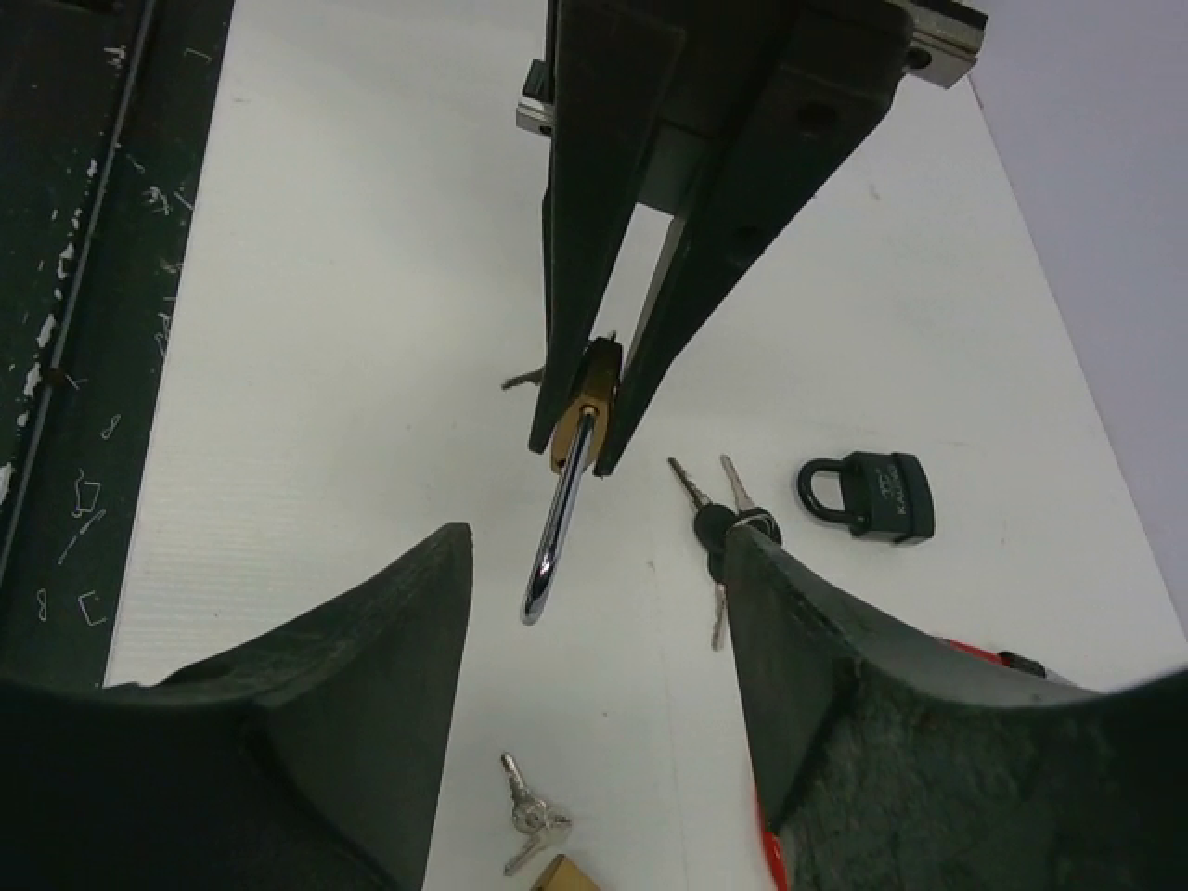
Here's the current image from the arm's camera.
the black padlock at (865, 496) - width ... 5.4 cm.
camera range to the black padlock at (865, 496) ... 43.9 cm.
